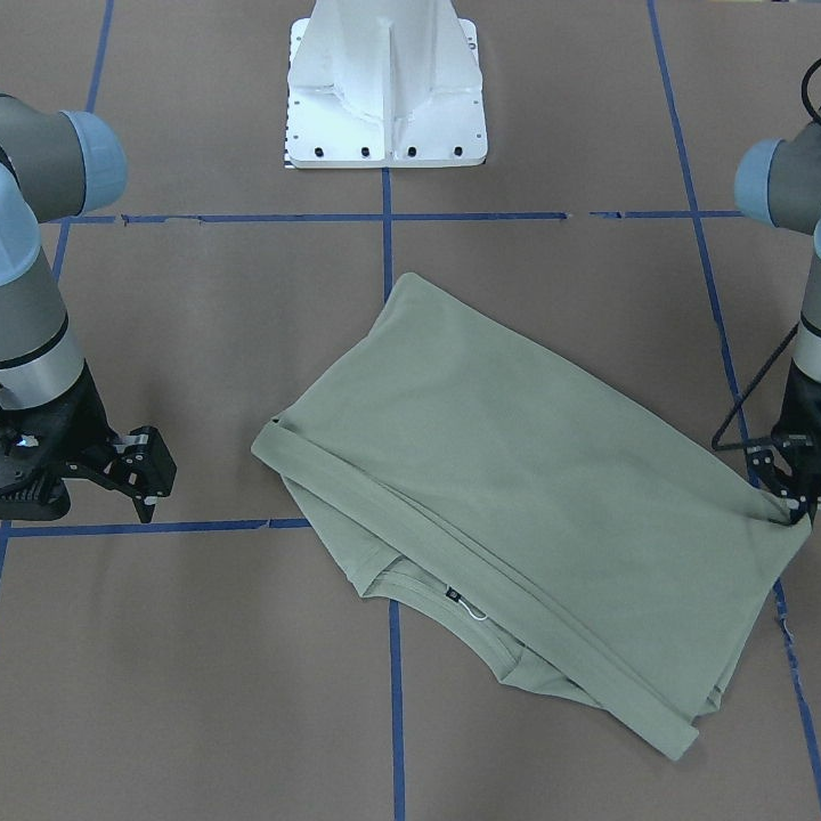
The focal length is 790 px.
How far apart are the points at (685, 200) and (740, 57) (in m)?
0.284
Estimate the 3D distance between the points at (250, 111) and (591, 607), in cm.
77.9
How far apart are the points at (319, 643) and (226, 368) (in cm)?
33.0
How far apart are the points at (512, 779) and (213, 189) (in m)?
0.775
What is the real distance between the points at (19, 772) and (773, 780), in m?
0.698
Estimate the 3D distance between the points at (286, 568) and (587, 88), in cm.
78.3
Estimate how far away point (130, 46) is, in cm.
110.4
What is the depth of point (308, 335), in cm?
92.2
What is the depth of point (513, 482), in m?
0.849
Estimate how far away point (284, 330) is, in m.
0.924
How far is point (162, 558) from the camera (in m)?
0.810
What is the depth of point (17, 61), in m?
1.079
